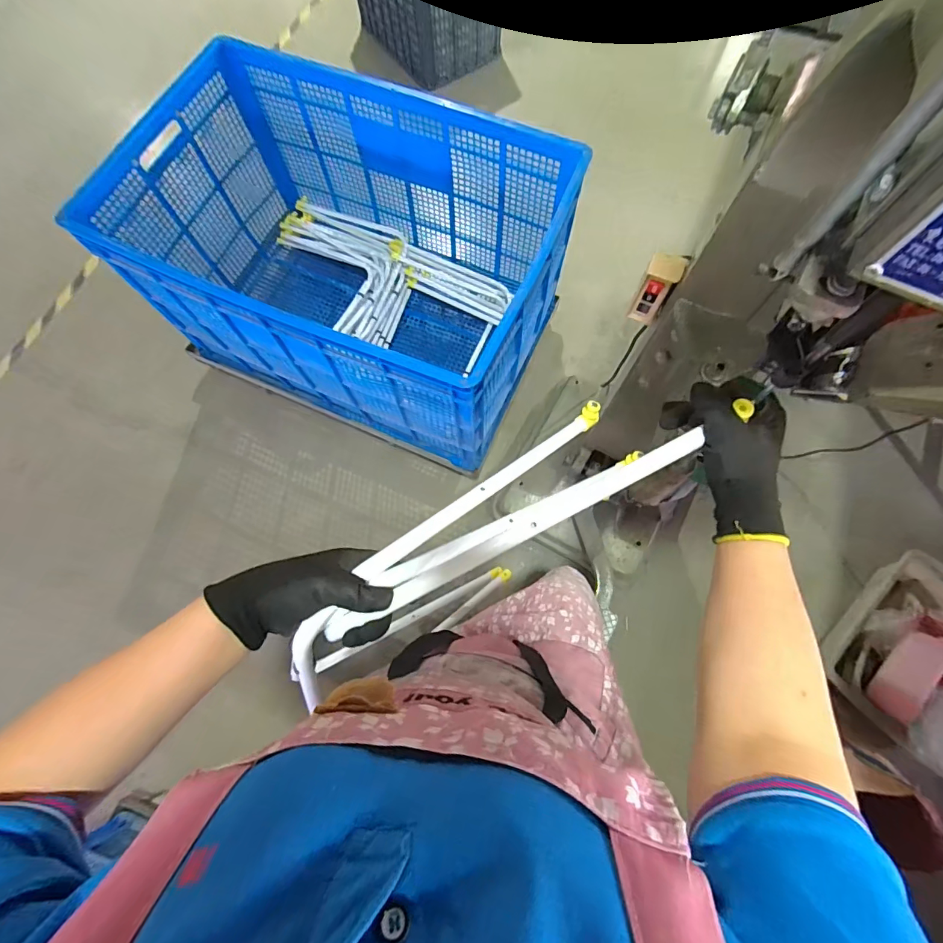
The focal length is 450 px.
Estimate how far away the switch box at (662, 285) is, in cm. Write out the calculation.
Endpoints: (674, 255), (640, 323)
True size: about 11.8 cm
Size in the image = sqrt((674 - 640)^2 + (323 - 255)^2) = 76 px
Depth = focal length * true size / size in the image = 450 * 11.8 / 76 = 69.9 cm
